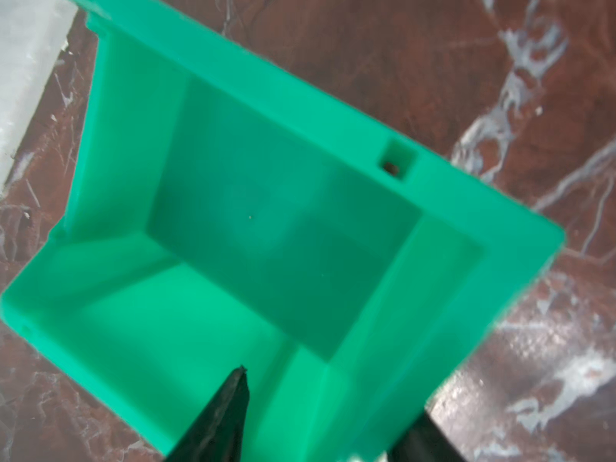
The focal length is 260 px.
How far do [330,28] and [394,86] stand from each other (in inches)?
1.62

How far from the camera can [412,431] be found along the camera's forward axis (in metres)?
0.064

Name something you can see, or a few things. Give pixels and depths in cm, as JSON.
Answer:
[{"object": "bin", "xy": [310, 108], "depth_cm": 5.8}]

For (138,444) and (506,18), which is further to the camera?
(138,444)

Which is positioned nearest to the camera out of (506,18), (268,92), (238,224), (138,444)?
(268,92)

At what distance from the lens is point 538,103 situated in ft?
0.356

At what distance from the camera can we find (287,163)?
142 millimetres

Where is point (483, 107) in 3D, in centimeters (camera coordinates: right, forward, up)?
(7.8, 11.4, 5.1)

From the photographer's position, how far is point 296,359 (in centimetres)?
14.5

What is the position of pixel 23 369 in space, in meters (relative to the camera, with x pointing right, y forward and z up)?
(-0.268, 0.247, -0.122)

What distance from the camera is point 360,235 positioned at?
0.137 meters

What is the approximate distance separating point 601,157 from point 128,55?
20.6 cm

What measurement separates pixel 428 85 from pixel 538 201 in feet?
0.226

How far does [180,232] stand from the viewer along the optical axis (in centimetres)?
16.8

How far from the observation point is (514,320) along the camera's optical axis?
0.125 metres

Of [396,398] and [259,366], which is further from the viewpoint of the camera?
[259,366]

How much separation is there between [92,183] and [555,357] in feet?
0.787

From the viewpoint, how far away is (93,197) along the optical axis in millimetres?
135
